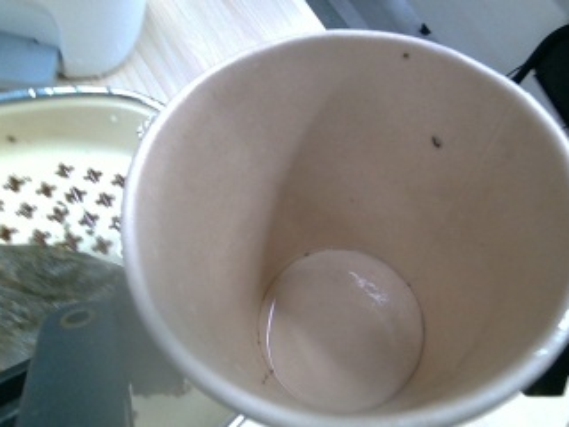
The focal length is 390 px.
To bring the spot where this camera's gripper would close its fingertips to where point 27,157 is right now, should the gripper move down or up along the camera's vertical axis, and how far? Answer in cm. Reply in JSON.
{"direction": "up", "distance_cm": 2.9}

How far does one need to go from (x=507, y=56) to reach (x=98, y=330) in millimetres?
1546

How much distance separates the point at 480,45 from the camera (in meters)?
1.34

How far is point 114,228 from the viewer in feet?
0.54

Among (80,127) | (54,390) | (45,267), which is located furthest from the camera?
(80,127)

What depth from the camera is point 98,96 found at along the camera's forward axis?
160 mm

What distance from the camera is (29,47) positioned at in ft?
0.88

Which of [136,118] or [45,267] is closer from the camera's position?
[45,267]

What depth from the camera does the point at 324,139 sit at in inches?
4.53

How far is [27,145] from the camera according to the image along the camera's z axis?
0.16 m

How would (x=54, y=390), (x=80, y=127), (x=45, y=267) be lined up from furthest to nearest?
(x=80, y=127)
(x=45, y=267)
(x=54, y=390)

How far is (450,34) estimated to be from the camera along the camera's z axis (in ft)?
4.66

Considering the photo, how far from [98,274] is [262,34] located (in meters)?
0.34

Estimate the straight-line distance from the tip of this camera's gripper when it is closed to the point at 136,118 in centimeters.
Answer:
10.5

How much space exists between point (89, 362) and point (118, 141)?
135mm

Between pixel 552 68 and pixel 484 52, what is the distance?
2.127 feet

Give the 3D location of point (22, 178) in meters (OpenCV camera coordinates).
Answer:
(-0.106, -0.014, 0.158)

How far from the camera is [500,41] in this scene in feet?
4.19

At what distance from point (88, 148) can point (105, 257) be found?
4.9 cm

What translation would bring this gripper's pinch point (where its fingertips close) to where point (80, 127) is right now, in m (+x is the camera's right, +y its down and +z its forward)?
(-0.097, -0.042, 0.051)

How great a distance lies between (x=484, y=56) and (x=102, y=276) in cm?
153.5

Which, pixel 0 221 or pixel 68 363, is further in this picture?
pixel 0 221

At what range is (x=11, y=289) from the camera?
0.14m

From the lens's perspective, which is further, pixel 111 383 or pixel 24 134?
pixel 24 134

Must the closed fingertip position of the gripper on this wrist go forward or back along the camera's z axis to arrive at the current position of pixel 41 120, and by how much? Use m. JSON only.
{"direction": "forward", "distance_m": 0.042}

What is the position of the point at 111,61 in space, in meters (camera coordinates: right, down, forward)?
(-0.135, -0.119, 0.303)

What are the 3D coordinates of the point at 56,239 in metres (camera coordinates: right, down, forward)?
(-0.090, 0.010, 0.154)
